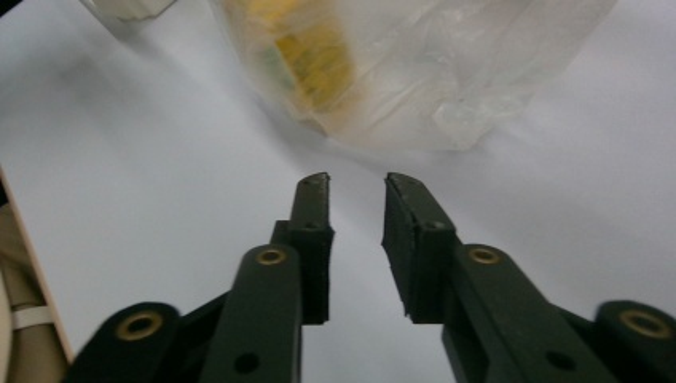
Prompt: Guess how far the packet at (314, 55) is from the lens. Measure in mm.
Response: 203 mm

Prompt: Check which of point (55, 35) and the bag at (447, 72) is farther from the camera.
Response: point (55, 35)

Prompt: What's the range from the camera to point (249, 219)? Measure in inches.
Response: 10.1 in

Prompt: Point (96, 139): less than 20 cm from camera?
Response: no

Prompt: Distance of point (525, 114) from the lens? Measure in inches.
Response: 8.9 in

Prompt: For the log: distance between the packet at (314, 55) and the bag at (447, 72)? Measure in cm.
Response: 10.6 cm

